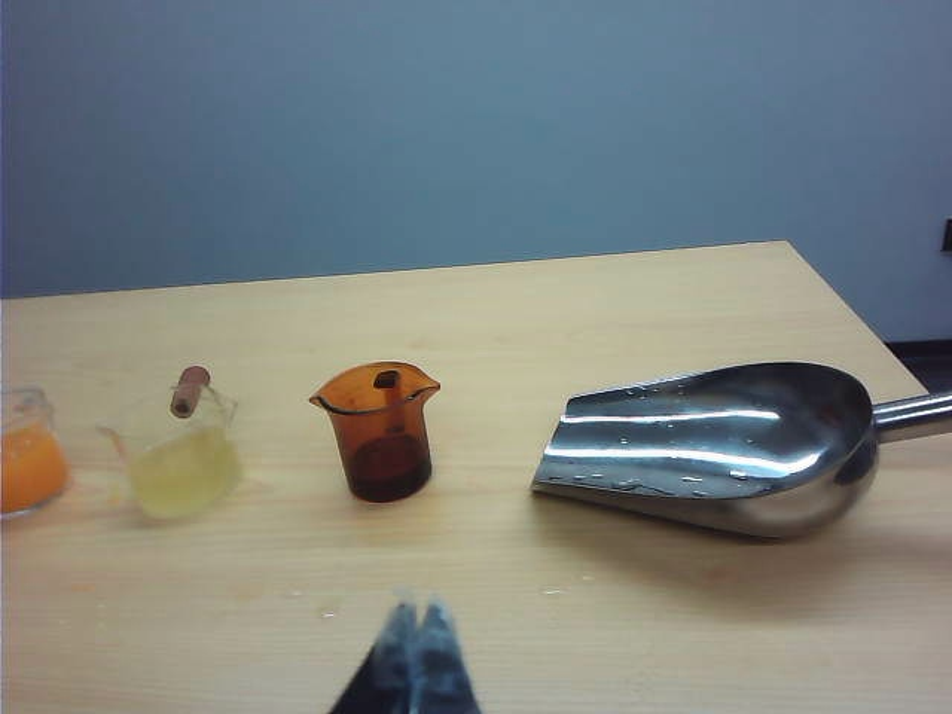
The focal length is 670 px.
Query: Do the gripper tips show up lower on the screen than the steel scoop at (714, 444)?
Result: Yes.
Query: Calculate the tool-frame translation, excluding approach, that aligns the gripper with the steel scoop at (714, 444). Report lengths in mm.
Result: You'd move 126 mm right and 146 mm down.
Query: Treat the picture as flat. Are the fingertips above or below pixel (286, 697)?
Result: The fingertips appear above pixel (286, 697) in the picture.
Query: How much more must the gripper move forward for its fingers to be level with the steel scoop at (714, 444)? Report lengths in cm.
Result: That'd be 22.2 cm.
